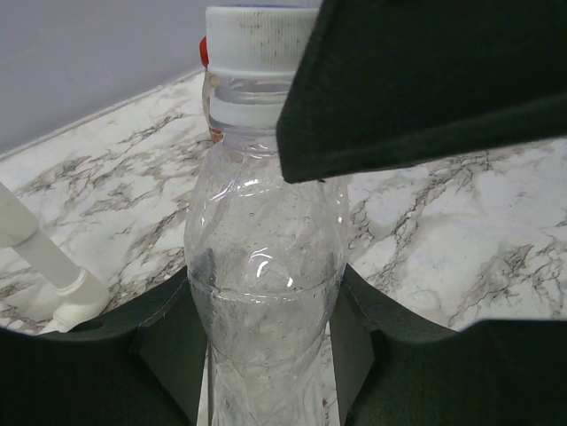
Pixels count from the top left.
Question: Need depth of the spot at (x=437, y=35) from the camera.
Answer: 0.044 metres

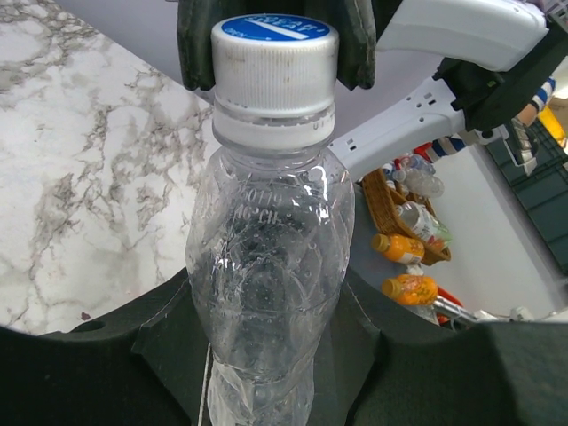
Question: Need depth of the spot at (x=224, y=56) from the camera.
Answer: 0.073 metres

